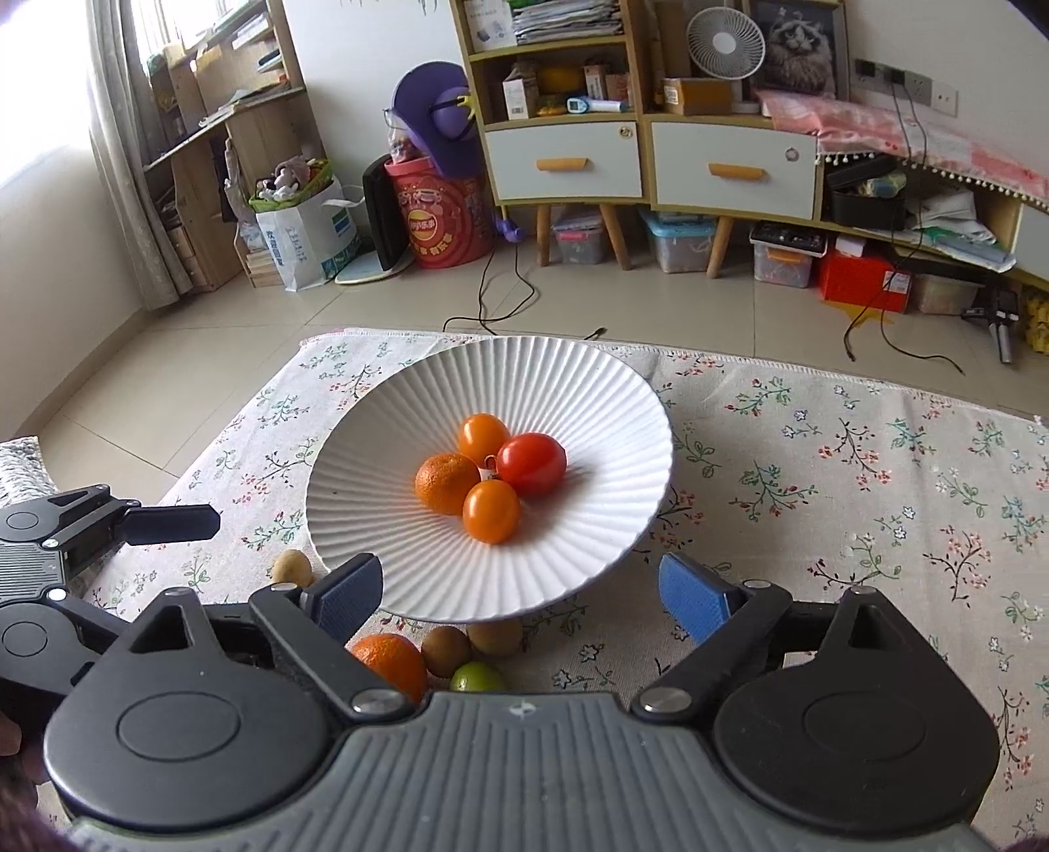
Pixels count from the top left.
**Question:** If the items were numbered upward starting from the bottom of the picture, which of the green lime at x=477, y=677 or the red tomato at x=532, y=463 gets the larger number? Answer in JSON.
**Answer:** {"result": "the red tomato"}

**Question:** With a barrier placed midway between the small brown fruit at x=290, y=567 and the red tomato at x=532, y=463, which side of it in the image, left or right, would the arm reach to grab the small brown fruit at x=290, y=567? Answer in JSON.
**Answer:** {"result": "left"}

**Question:** In pixel coordinates, is x of the small brown fruit at x=290, y=567 minus x of the red tomato at x=532, y=463 negative or positive? Answer in JSON.
**Answer:** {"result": "negative"}

**Question:** Reading the image line by line, starting at the top like a page of text, which of the mandarin at x=448, y=484 or the green lime at x=477, y=677 comes later? Answer in JSON.
**Answer:** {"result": "the green lime"}

**Question:** Which item needs a wide doorway for the arm to carry it through, the white ribbed plate at x=591, y=394 or the red tomato at x=532, y=463? Answer in JSON.
**Answer:** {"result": "the white ribbed plate"}

**Question:** If a lid made to fit the red tomato at x=532, y=463 were put over the white ribbed plate at x=591, y=394, would it be too small? Answer in JSON.
**Answer:** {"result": "yes"}

